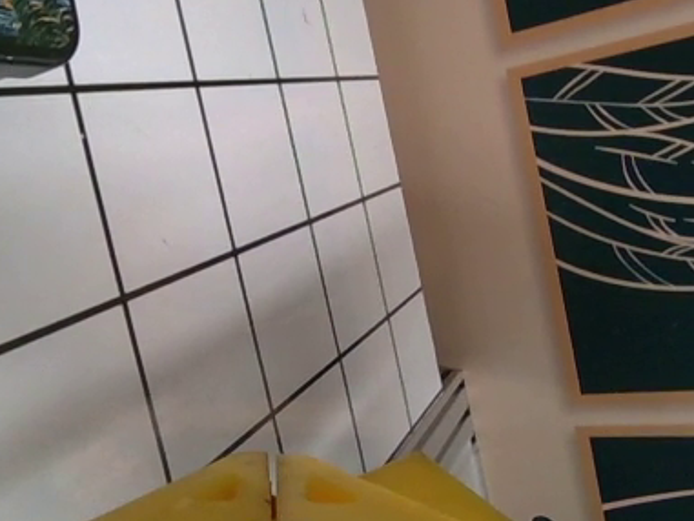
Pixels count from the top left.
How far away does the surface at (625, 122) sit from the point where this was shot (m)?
about 0.660 m
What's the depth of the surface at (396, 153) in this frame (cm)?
about 73.3 cm
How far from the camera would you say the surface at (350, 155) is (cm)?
about 58.7 cm
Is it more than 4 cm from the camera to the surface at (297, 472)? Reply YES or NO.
YES
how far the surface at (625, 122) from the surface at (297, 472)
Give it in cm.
about 64.3 cm
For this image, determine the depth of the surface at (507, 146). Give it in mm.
about 700 mm
